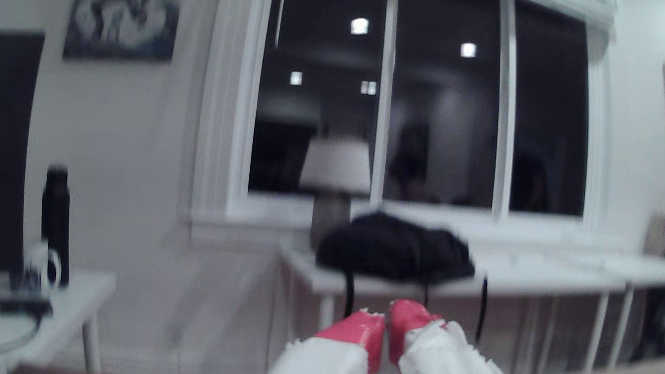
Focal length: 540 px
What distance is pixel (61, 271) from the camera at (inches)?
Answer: About 32.7 inches from the camera.
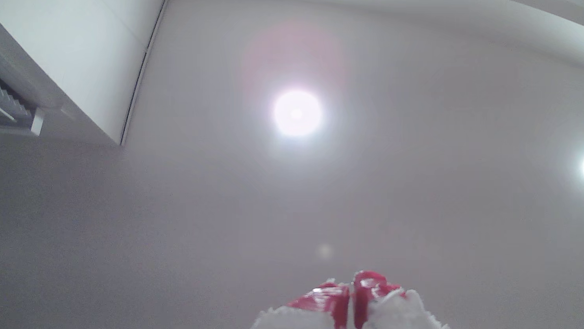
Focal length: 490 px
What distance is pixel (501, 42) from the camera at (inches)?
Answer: About 41.2 inches from the camera.
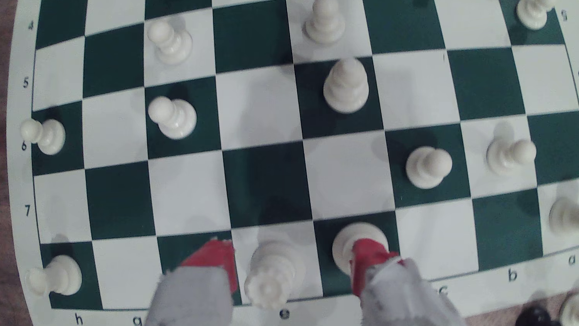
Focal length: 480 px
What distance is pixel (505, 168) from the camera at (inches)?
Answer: About 7.7 inches from the camera.
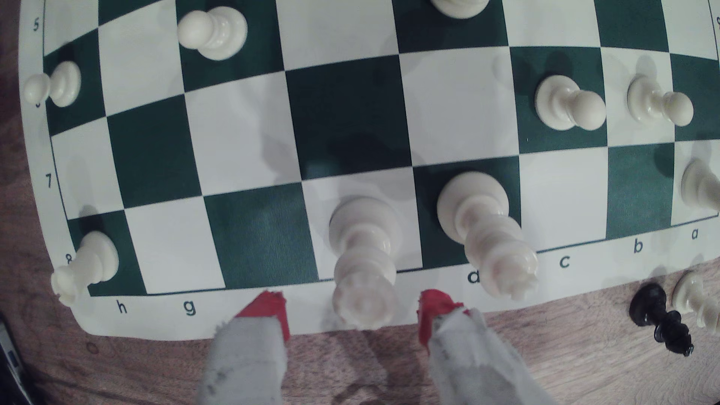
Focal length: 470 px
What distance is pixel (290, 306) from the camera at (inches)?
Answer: About 6.4 inches from the camera.
